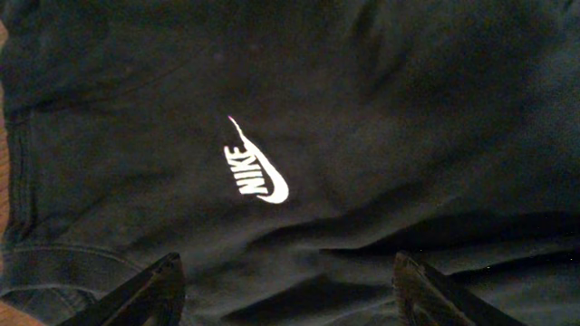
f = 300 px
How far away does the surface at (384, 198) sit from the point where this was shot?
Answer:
154 mm
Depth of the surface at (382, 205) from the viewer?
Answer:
154 mm
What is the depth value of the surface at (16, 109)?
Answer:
161 mm
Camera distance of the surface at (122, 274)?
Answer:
161 mm
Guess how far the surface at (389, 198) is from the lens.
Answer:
154 mm
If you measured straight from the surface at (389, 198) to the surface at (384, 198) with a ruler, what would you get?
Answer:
2 mm
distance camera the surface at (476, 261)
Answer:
152 mm
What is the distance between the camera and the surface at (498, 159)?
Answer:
150 mm
